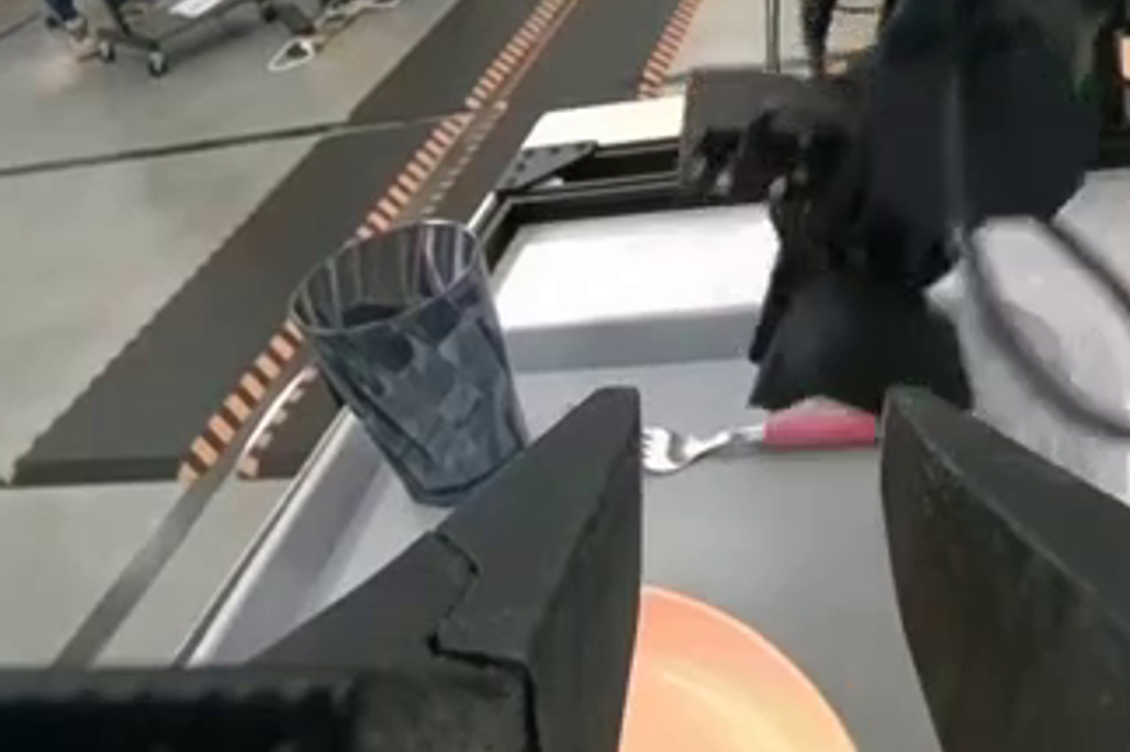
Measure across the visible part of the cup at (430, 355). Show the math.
True size ≈ 7.3 cm
Endpoints: (350, 404), (494, 318)
Apparent size = √((494 - 350)² + (404 - 318)²) = 168 px
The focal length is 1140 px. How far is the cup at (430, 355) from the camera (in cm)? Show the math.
Distance from the camera = focal length · true size / apparent size = 1140 · 7.3 / 168 = 49.5 cm
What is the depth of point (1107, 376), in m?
0.55
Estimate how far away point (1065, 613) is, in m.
0.07
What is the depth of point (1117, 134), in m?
0.70
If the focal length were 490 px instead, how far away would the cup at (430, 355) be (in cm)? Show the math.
Distance from the camera = focal length · true size / apparent size = 490 · 7.3 / 168 = 21.3 cm
